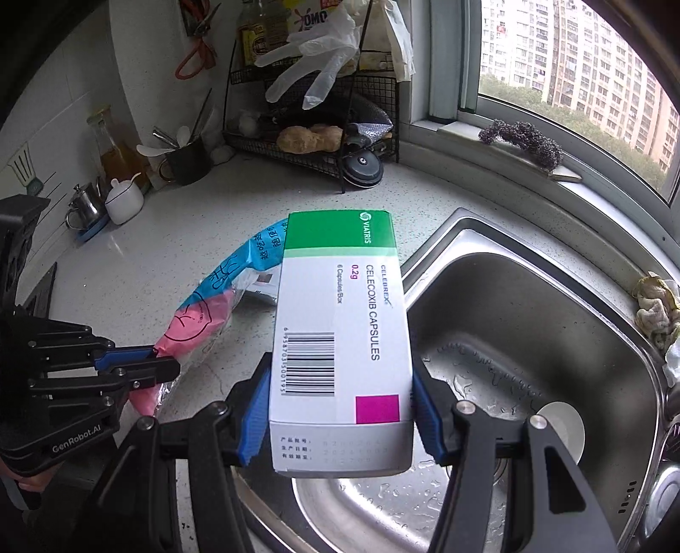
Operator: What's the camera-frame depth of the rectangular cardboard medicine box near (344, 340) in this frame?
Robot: 4 in.
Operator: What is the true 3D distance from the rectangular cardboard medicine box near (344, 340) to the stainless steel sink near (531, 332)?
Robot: 13 in.
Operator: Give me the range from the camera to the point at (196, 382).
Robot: 8 in.
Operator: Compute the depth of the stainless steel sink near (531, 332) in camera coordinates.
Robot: 12 in.
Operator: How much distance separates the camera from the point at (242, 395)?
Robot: 3 in.
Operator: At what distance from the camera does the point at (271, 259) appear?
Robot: 6 in.
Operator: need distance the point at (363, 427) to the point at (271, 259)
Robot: 4 in.
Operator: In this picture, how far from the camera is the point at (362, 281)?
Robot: 4 in.
